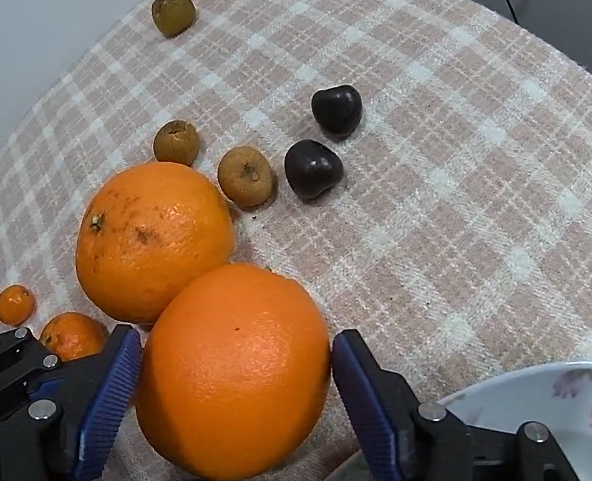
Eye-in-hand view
### distance the cloth at pixel (479,156) and the point at (362,5)
12.4cm

### the depth at the cloth at pixel (479,156)?
15.9cm

### What's the depth of the point at (53,190) in this frame?
23.6cm

### What's the camera depth reading for the point at (362,5)?
20.6cm

### Measure how much further back the point at (351,145) is relative to the point at (502,367).
4.9cm

### Determine the distance from the point at (53,190) to the point at (470,291).
26.7cm

### Compute the depth of the point at (18,445) in camera coordinates.
5.4cm

### How far back from the lens is the point at (470,291)?
14.4cm

